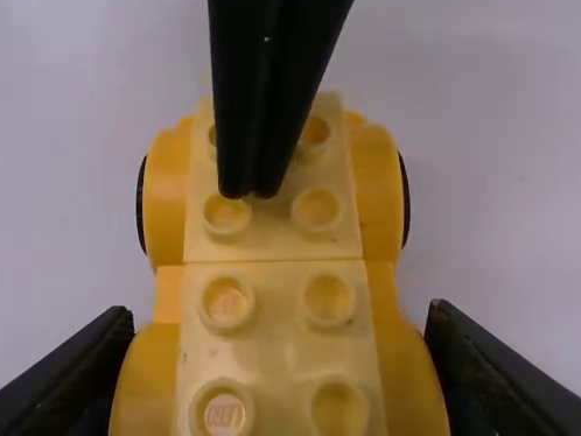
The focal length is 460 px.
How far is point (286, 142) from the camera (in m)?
0.069
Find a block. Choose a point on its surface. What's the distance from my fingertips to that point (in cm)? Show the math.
Where the fingertips would meet: pixel (278, 329), depth: about 9.5 cm
Block: pixel (278, 359), depth: about 7.1 cm
Ahead = object depth - fingertip depth = 7.1 - 9.5 = -2.4 cm
Right of the fingertips: about 0.0 cm
Down from the fingertips: about -0.4 cm
Straight-line distance = sqrt(ahead^2 + right^2 + down^2) = sqrt((-2.4)^2 + 0.0^2 + (-0.4)^2) = 2.4 cm
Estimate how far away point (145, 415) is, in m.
0.070
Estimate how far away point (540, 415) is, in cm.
5.5
